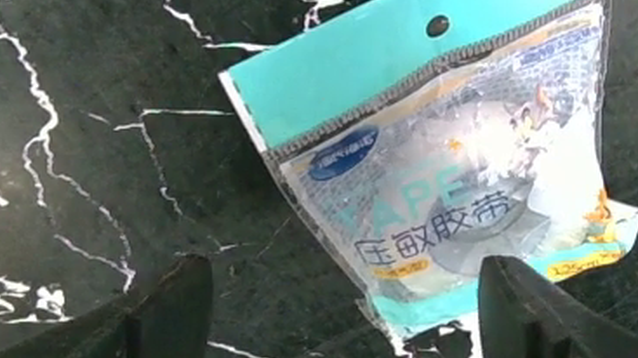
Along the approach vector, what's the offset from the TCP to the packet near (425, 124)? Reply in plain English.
The gripper's remaining advance to be level with the packet near (425, 124) is 1.9 centimetres.

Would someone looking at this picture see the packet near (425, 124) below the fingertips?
No.

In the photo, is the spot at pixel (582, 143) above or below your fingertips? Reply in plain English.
In the photo, the spot at pixel (582, 143) is above the fingertips.

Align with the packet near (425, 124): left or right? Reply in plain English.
In this image, the packet near (425, 124) sits on the gripper's right.

